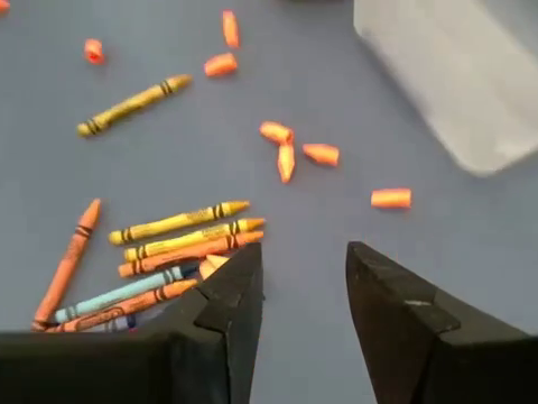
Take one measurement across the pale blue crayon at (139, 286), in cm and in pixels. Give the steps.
Physical size ≈ 8.9 cm
Edge pixels: (55, 318), (198, 265)
Apparent size = sqrt((198 - 55)^2 + (318 - 265)^2) = 153 px
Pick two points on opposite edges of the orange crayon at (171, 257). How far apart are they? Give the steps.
Physical size ≈ 9.3 cm
Edge pixels: (118, 272), (262, 233)
Apparent size = sqrt((262 - 118)^2 + (272 - 233)^2) = 149 px
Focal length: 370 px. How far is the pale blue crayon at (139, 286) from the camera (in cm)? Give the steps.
Depth = focal length * physical size / apparent size = 370 * 8.9 / 153 = 21.5 cm
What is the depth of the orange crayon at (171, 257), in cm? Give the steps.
Depth = focal length * physical size / apparent size = 370 * 9.3 / 149 = 23.1 cm
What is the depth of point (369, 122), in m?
0.267
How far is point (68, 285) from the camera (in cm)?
22.8
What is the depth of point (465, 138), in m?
0.254
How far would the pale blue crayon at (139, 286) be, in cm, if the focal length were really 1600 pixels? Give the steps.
Depth = focal length * physical size / apparent size = 1600 * 8.9 / 153 = 93.1 cm
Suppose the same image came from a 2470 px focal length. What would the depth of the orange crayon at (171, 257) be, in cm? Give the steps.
Depth = focal length * physical size / apparent size = 2470 * 9.3 / 149 = 154.2 cm
